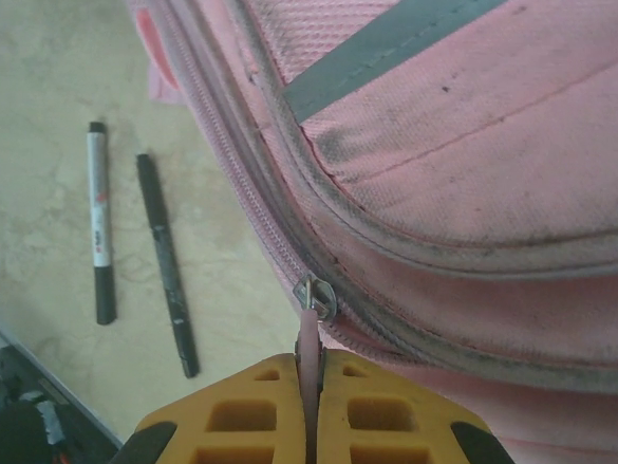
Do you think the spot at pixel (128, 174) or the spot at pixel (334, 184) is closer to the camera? The nearer one is the spot at pixel (334, 184).
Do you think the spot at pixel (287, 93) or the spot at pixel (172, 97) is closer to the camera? The nearer one is the spot at pixel (287, 93).
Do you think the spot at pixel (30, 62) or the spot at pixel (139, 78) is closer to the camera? The nearer one is the spot at pixel (139, 78).
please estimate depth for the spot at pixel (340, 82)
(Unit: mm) 152 mm, roughly.
